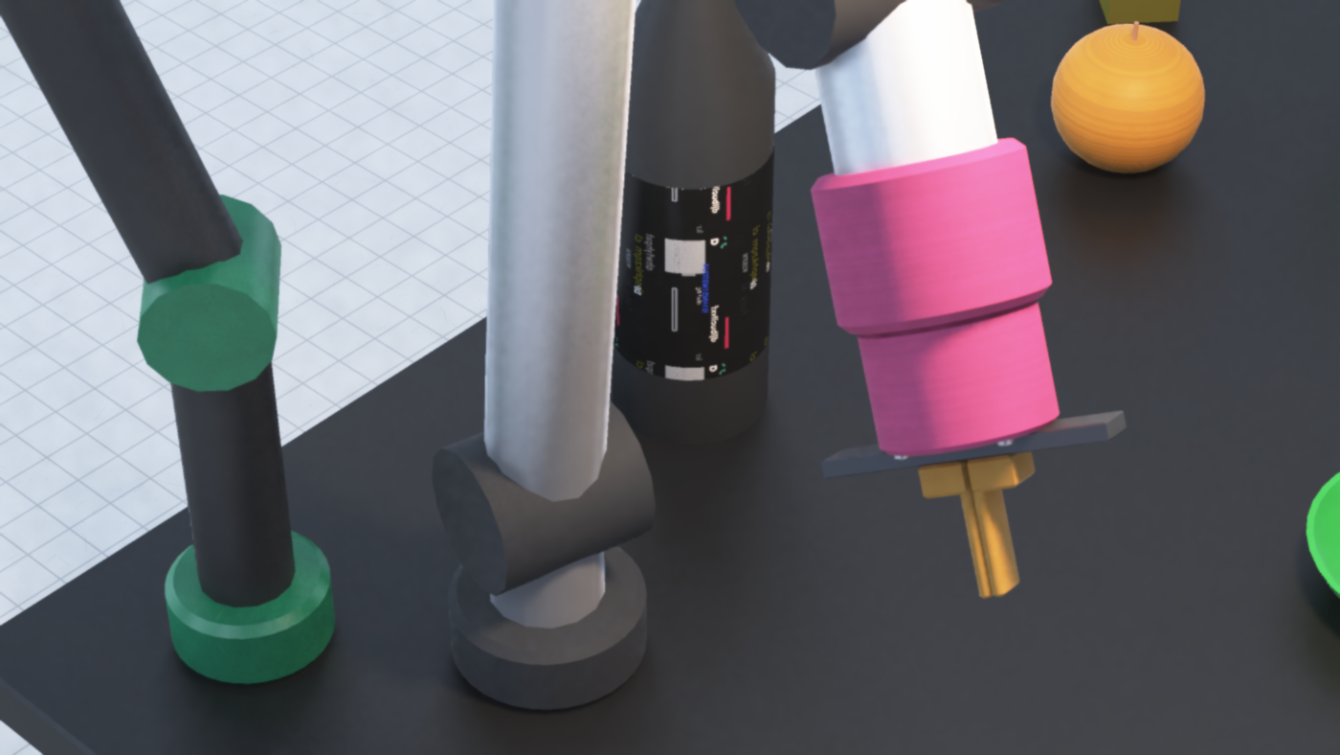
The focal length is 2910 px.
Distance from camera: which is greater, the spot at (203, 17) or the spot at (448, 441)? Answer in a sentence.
As for the spot at (203, 17) and the spot at (448, 441), the farther away is the spot at (203, 17).

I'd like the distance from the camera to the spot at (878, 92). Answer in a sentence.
The depth at the spot at (878, 92) is 0.87 m.

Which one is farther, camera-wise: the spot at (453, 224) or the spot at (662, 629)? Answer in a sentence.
Between the spot at (453, 224) and the spot at (662, 629), the object deeper in the scene is the spot at (453, 224).

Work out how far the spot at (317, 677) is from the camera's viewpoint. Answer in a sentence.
Looking through the camera, the spot at (317, 677) is about 1.27 m away.

